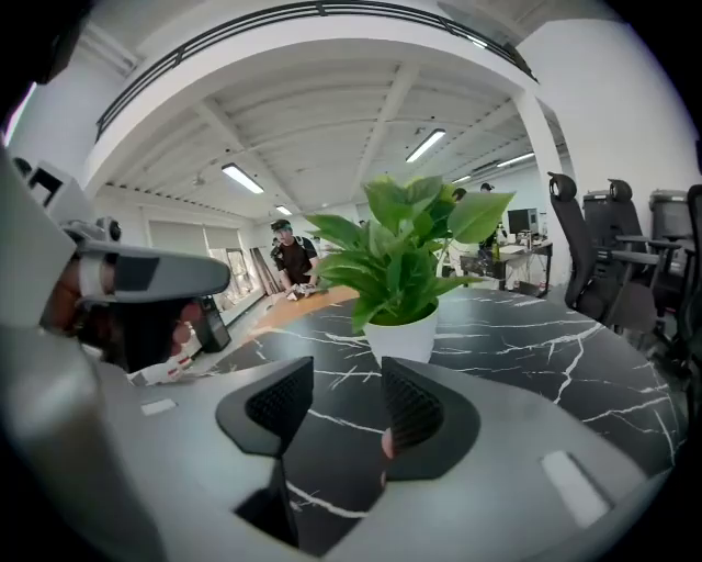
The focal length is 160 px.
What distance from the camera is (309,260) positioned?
6.121 ft

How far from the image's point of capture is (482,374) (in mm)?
163

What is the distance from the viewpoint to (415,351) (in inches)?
7.50

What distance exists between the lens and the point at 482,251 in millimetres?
1401

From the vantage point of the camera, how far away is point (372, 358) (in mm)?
262

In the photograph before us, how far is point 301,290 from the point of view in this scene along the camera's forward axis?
1.711 meters

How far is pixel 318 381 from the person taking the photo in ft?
0.780

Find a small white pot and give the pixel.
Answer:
(403, 335)

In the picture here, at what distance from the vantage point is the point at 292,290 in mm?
1728
